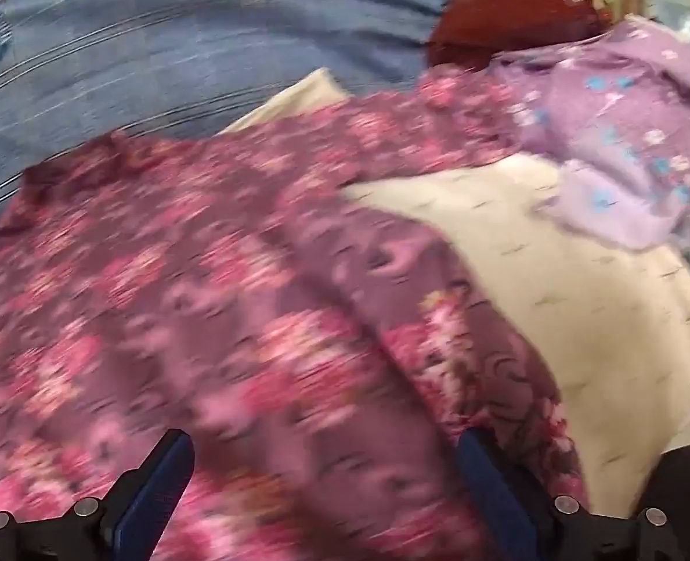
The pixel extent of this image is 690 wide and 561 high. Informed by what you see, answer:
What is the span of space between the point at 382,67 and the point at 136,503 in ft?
2.041

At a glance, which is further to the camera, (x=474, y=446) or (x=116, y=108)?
(x=116, y=108)

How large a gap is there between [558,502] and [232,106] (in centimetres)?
50.9

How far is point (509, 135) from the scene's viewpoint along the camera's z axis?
1.393ft

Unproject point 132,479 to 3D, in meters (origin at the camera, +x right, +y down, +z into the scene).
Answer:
(-0.054, 0.049, 0.069)

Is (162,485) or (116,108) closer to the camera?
(162,485)

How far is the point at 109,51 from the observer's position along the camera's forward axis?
0.324 meters

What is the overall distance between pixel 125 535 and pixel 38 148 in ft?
1.561

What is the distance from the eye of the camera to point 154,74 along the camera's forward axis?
0.369 metres

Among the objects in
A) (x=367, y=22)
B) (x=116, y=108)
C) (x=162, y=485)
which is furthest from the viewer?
(x=367, y=22)

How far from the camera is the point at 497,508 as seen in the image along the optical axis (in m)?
0.073

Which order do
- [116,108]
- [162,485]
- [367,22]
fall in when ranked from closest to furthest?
[162,485], [116,108], [367,22]

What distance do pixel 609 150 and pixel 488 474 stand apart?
463mm

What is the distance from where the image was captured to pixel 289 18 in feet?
1.374

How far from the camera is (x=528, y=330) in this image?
0.224m

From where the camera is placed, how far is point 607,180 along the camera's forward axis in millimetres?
322

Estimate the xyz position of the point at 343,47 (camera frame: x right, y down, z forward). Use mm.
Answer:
(4, -361, 473)

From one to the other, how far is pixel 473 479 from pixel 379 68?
59.0 cm

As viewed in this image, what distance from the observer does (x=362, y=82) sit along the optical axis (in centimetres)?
51.3

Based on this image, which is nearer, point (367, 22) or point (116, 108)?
point (116, 108)

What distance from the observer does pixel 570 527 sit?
2.04 inches

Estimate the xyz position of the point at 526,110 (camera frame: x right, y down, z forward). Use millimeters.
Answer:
(265, -253, 435)

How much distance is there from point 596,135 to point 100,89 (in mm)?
636
